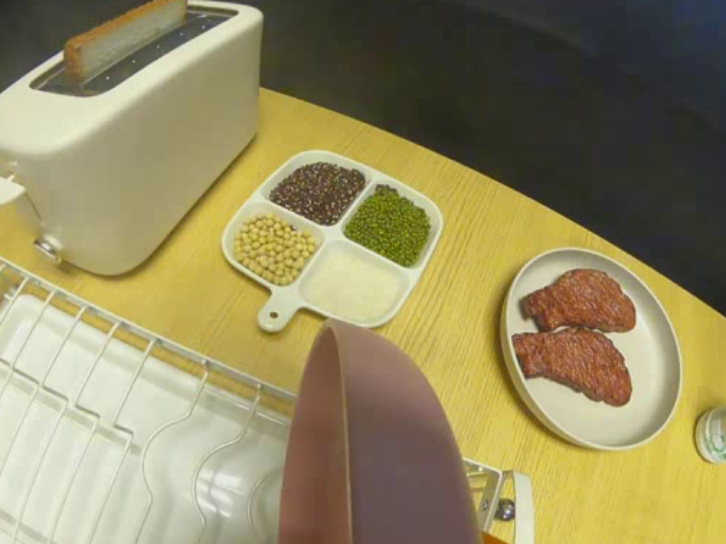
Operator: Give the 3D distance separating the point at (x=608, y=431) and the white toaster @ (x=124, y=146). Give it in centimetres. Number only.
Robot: 43
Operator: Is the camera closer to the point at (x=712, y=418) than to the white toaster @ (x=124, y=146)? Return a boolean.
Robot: false
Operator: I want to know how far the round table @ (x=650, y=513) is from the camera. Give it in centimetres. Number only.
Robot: 30
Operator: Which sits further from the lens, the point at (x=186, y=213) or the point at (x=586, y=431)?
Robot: point at (x=186, y=213)
